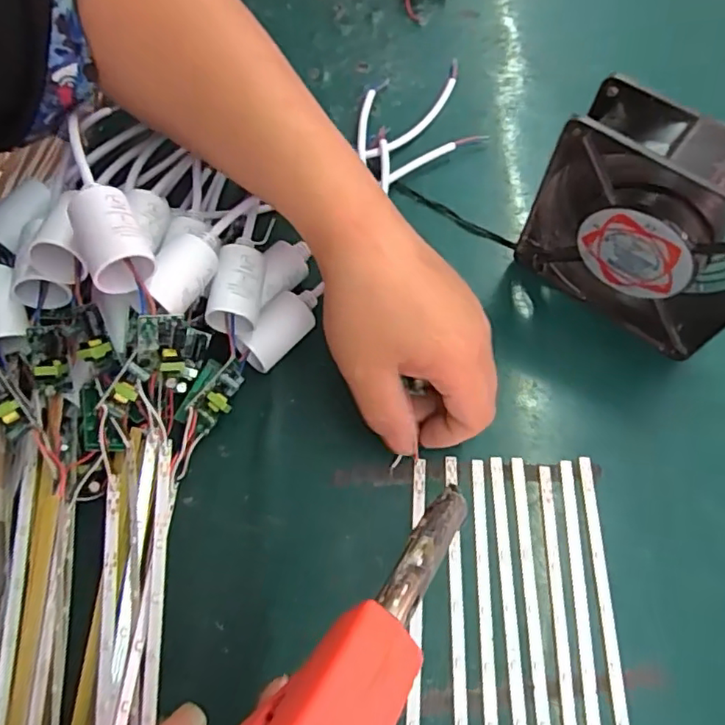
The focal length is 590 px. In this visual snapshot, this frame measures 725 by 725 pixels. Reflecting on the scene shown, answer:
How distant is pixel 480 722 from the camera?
0.275 meters

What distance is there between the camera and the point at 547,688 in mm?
284

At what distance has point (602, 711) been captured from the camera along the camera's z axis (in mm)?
276

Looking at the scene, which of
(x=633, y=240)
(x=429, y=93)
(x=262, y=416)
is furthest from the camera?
(x=429, y=93)

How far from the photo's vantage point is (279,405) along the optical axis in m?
0.339

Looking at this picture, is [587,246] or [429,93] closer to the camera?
[587,246]

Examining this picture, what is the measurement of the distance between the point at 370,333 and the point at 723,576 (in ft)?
0.721

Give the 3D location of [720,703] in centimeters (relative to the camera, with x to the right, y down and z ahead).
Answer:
(16.9, 16.1, 27.6)

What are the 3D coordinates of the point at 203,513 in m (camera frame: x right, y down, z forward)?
(-0.085, 0.081, 0.314)

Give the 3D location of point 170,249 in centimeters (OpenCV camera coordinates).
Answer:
(-9.5, -5.6, 29.0)

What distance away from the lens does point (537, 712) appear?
0.912 feet

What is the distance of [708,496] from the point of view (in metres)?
0.316

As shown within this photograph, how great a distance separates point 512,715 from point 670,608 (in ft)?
0.316

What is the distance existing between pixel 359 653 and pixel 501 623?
0.147 m

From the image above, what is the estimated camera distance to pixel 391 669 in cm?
17.5

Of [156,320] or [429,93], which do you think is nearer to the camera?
[156,320]

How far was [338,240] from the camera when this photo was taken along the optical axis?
269mm

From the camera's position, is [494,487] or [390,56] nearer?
[494,487]

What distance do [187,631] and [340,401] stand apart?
0.143 meters

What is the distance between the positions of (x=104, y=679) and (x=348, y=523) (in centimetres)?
13.3

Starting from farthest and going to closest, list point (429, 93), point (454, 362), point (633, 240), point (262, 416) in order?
point (429, 93) > point (262, 416) > point (633, 240) > point (454, 362)

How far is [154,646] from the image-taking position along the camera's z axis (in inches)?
10.96

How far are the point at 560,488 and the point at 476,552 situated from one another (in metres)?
0.058
